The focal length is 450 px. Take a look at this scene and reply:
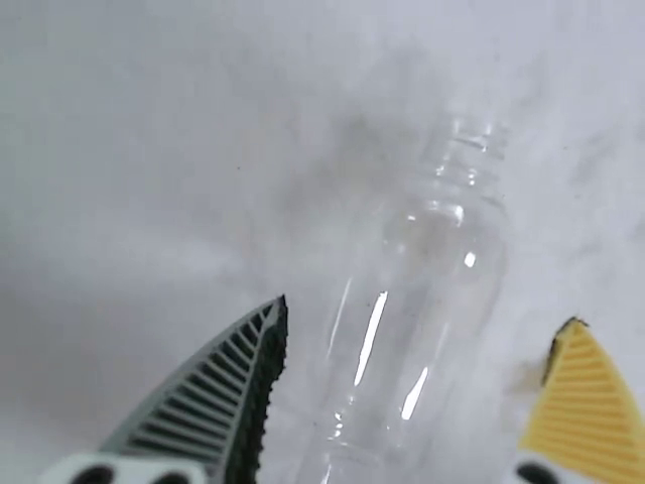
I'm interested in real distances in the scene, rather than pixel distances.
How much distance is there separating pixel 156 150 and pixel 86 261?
42mm

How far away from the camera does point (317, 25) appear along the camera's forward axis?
0.124m

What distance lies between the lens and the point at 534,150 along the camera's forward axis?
13.1 centimetres

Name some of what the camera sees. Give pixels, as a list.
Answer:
- clear topless bottle (418, 293)

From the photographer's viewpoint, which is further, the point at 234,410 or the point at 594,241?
the point at 594,241

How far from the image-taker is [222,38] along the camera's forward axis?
125mm

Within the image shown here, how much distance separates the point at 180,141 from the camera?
132mm

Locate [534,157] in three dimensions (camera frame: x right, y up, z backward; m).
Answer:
(0.061, 0.025, -0.131)

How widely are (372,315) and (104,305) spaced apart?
0.085 meters

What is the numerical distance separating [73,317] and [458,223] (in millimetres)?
124

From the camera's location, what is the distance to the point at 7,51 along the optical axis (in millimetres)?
127

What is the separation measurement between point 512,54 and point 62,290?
5.91 inches

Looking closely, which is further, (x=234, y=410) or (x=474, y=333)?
(x=474, y=333)

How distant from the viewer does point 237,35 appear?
125 millimetres

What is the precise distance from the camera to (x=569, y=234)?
137mm

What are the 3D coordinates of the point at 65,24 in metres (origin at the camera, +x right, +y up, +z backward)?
(-0.071, 0.061, -0.126)

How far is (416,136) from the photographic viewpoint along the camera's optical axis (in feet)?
0.428
